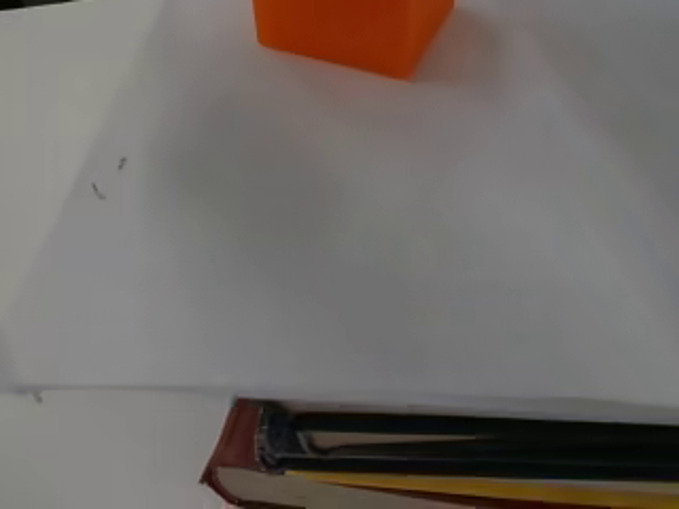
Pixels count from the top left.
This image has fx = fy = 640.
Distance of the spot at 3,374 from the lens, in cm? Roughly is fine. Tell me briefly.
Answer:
The spot at 3,374 sits about 24 cm away.
